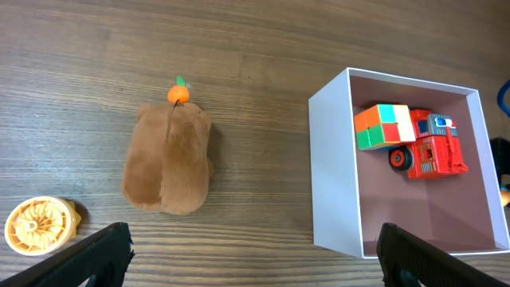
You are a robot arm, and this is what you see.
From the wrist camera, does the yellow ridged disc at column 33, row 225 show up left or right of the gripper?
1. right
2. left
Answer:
2. left
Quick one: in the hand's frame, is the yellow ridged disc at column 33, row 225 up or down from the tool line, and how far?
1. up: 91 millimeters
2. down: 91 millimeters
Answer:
2. down: 91 millimeters
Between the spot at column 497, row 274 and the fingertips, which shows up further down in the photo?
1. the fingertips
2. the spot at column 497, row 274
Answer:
2. the spot at column 497, row 274
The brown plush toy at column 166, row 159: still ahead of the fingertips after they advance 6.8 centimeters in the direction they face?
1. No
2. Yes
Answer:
2. Yes
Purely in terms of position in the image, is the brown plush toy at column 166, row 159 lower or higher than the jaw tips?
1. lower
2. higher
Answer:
2. higher
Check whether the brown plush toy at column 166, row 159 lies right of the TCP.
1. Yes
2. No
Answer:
2. No
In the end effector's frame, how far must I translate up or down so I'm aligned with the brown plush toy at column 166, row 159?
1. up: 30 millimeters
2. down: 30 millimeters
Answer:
2. down: 30 millimeters
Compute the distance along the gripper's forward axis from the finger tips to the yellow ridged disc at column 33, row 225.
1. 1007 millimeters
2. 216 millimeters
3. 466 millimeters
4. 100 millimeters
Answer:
4. 100 millimeters
